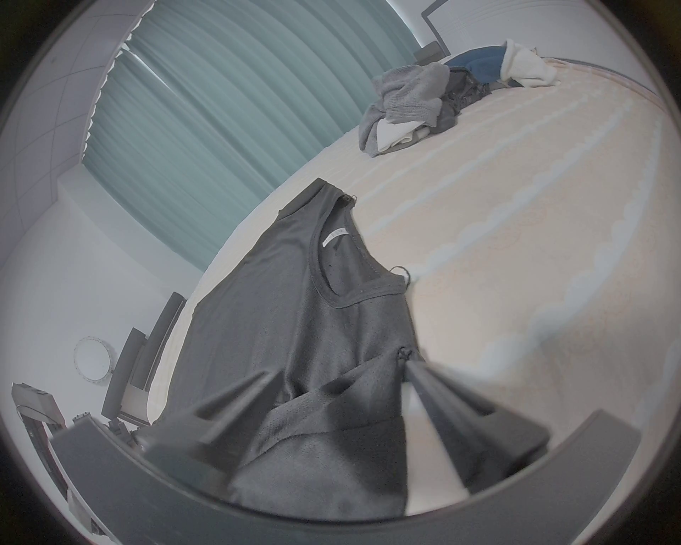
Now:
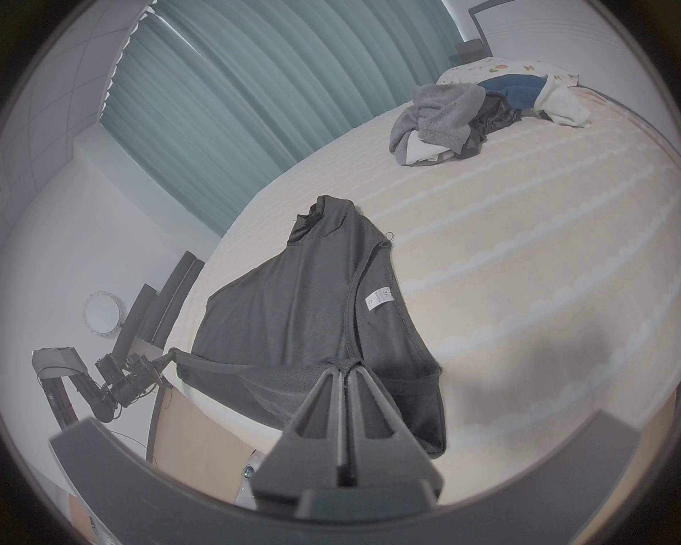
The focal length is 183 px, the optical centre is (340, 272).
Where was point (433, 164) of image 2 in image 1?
[409, 145]
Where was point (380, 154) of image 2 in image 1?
[352, 155]
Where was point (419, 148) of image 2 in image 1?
[390, 131]
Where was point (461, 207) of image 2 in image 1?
[452, 169]
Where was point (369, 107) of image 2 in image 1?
[340, 126]
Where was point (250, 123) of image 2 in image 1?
[226, 155]
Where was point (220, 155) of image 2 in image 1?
[199, 191]
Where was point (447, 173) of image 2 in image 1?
[425, 147]
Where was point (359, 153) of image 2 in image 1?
[331, 162]
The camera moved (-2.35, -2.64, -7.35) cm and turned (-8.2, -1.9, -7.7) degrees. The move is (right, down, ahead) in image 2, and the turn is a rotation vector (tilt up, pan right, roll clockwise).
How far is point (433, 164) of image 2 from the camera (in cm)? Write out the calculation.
In image 1: (409, 145)
Lens distortion: too large to triangulate
Depth by eye ≈ 30.5 cm
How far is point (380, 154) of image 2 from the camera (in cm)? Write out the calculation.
In image 1: (352, 155)
Lens distortion: too large to triangulate
Depth by eye ≈ 47.5 cm
